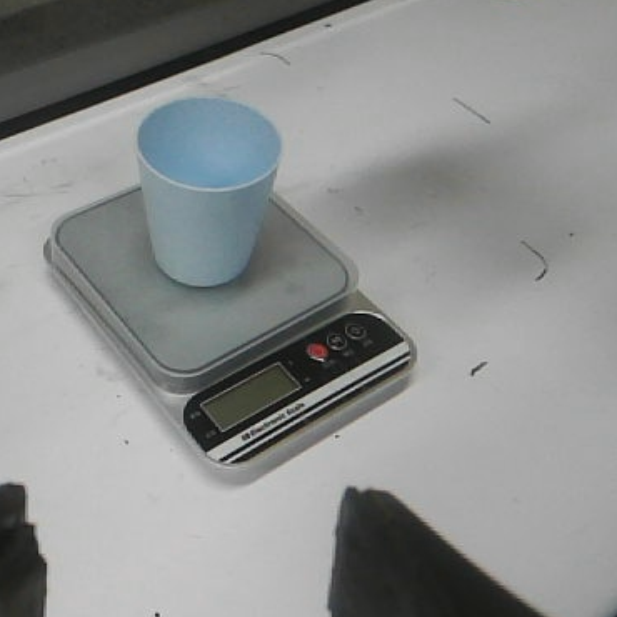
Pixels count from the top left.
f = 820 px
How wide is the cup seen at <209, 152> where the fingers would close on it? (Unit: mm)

65 mm

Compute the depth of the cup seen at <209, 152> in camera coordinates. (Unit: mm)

454 mm

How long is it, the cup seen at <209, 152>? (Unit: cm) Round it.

10 cm

